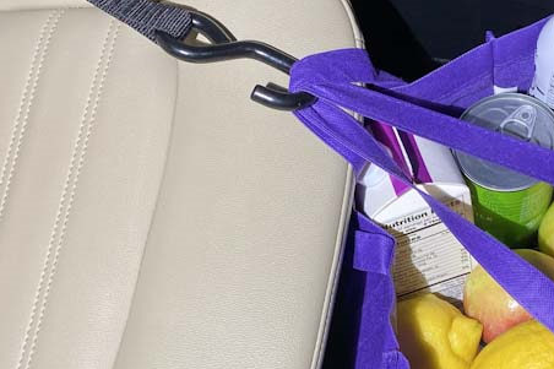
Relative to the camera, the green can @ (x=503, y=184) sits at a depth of 93.0 centimeters.
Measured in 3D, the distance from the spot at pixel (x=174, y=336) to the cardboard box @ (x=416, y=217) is 19.0 centimeters.
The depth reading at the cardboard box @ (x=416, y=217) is 97.1 centimeters.
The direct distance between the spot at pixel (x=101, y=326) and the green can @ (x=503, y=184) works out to 26.9 centimeters.
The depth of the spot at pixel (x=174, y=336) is 88.3 centimeters.
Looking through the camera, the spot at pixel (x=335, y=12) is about 94.0 centimeters away.
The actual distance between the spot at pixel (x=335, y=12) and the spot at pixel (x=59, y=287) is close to 24.8 centimeters.
